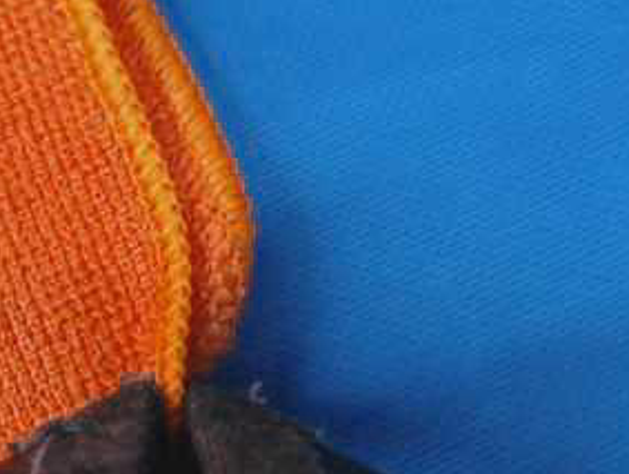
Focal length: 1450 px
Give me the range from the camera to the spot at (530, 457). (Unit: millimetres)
150 mm

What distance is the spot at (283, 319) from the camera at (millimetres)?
162 mm

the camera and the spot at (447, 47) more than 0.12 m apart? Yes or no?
yes

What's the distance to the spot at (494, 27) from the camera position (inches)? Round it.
6 in

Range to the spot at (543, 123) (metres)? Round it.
0.16 m

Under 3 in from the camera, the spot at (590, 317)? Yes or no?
no

